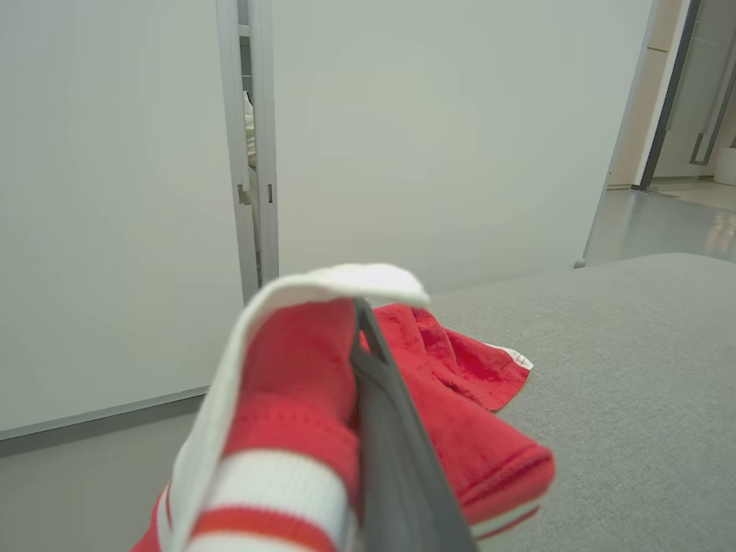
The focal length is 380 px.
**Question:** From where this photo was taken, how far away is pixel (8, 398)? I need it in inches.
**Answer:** Around 24.7 in.

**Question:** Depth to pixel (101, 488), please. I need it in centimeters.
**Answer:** Approximately 58.3 cm.

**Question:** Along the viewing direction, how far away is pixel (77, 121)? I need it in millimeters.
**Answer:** Close to 527 mm.

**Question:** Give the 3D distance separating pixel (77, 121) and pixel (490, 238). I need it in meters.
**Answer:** Approximately 0.944 m.

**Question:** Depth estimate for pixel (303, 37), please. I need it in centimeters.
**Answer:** Estimated at 63.6 cm.

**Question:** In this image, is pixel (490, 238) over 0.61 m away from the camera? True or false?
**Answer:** True.

